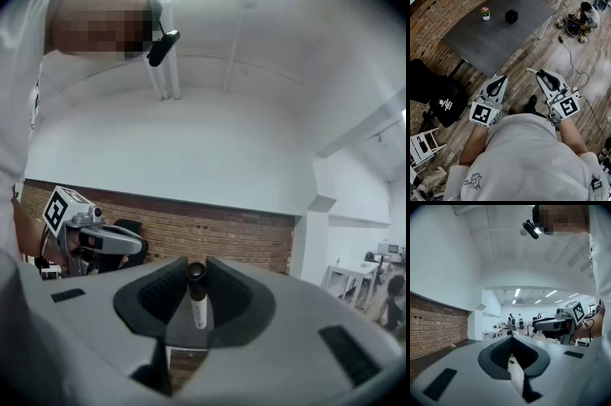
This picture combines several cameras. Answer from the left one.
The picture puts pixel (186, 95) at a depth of 133 centimetres.
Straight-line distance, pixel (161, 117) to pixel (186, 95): 55 centimetres.
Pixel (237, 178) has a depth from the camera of 115 centimetres.
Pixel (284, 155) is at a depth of 123 centimetres.
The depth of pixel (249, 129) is 126 centimetres.
